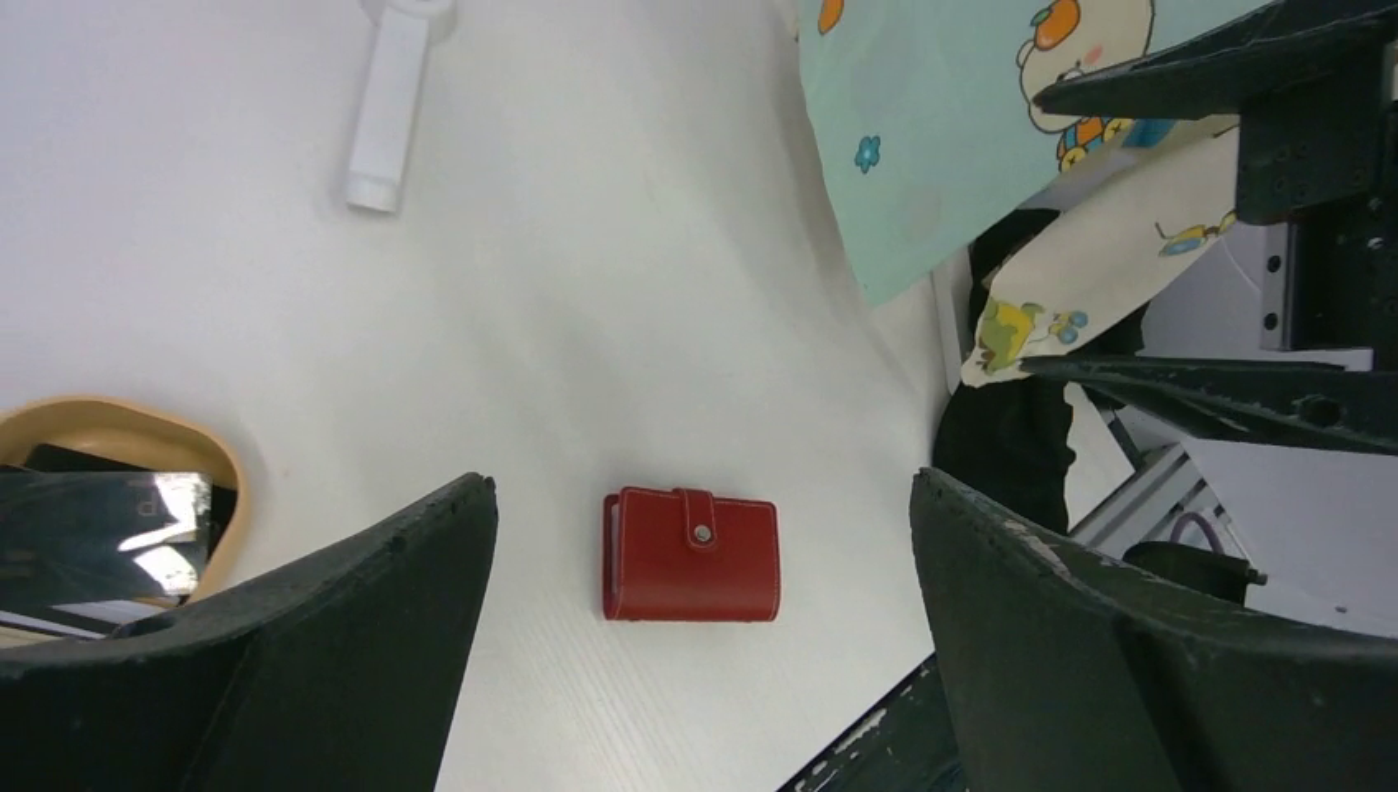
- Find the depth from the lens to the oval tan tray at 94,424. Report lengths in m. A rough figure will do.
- around 0.32 m
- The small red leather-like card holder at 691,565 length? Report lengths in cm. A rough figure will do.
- around 11 cm
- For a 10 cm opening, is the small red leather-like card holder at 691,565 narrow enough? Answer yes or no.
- yes
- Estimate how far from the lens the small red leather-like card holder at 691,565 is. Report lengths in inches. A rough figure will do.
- around 16 in
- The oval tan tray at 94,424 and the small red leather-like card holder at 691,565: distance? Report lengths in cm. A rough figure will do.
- around 29 cm
